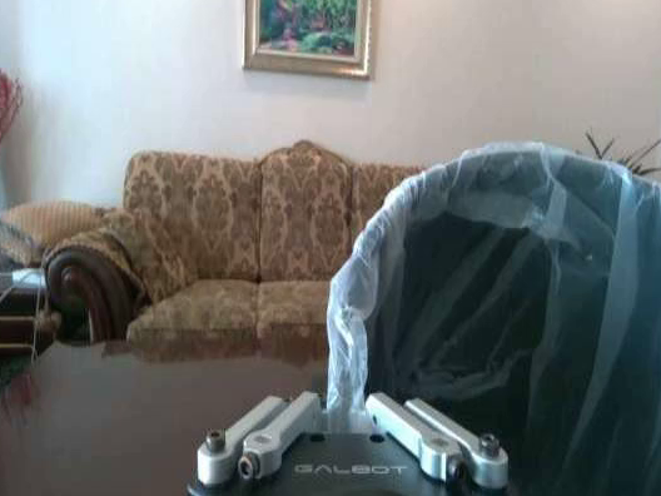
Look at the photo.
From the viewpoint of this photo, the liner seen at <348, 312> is 0.8ft away.
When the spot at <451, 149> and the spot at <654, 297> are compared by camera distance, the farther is the spot at <451, 149>.
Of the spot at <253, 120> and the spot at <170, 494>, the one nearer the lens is the spot at <170, 494>.
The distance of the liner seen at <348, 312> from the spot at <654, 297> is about 0.6ft.
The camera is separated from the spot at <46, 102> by 7.8ft.
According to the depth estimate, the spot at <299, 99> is 8.6ft from the camera.
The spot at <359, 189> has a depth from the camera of 8.0ft.
